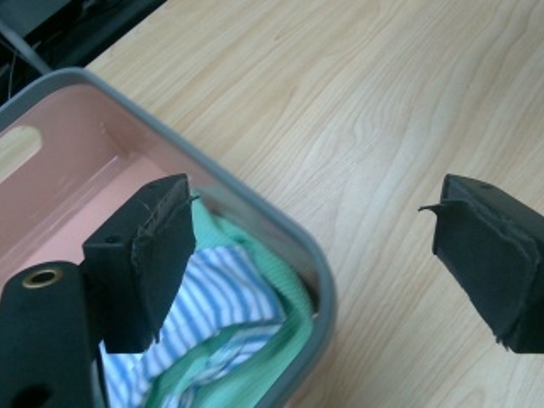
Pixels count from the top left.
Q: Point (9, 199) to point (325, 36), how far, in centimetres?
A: 30.1 cm
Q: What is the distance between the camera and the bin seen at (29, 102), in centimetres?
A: 26.9 cm
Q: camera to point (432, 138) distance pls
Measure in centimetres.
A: 26.2 cm
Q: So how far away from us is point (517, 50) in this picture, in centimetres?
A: 27.9 cm
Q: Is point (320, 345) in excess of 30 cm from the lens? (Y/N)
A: N
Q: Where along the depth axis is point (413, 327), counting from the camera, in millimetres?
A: 206 mm
